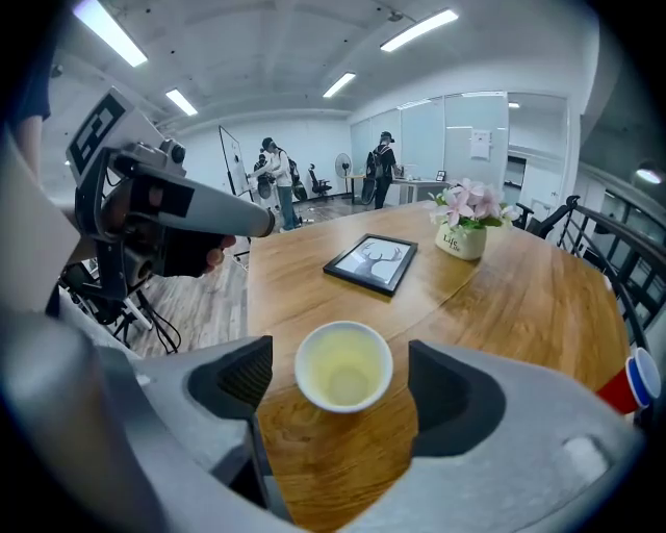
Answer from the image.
| point (370, 142) z distance from camera (feet) | 12.2 |
| farther from camera (point (386, 356) vs point (458, 374)) | point (386, 356) |
| distance from camera to point (421, 347) (feet) | 0.2 |
| point (246, 162) vs point (337, 183) closest | point (246, 162) |
